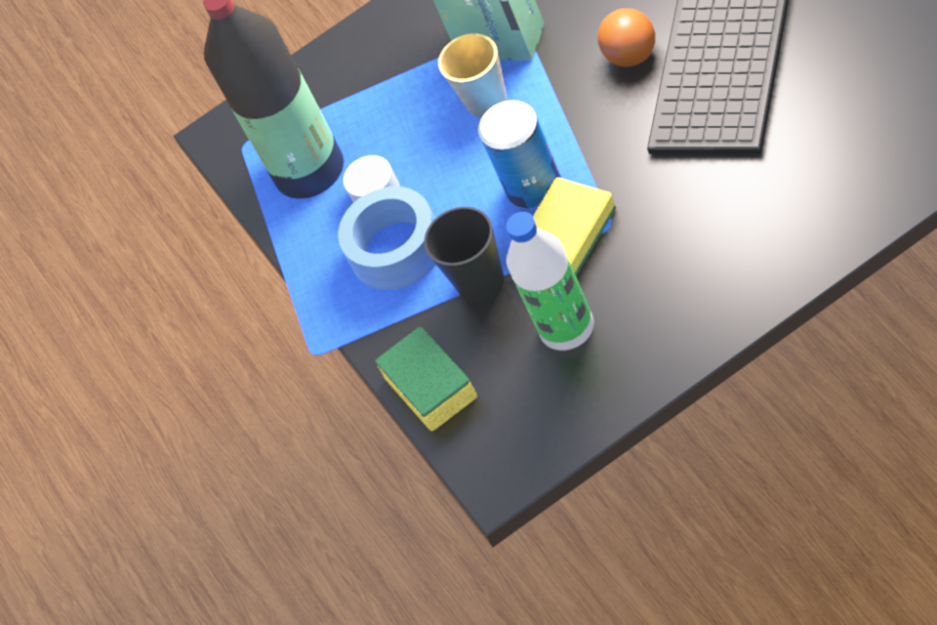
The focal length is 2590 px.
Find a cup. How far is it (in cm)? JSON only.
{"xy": [466, 252], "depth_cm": 288.4}
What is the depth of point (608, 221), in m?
2.885
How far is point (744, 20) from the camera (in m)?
2.972
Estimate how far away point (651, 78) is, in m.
2.983
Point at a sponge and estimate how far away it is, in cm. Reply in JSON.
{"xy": [426, 378], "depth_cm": 279.2}
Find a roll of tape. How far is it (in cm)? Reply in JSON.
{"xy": [378, 218], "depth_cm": 295.2}
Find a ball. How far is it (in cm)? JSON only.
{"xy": [627, 37], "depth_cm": 295.0}
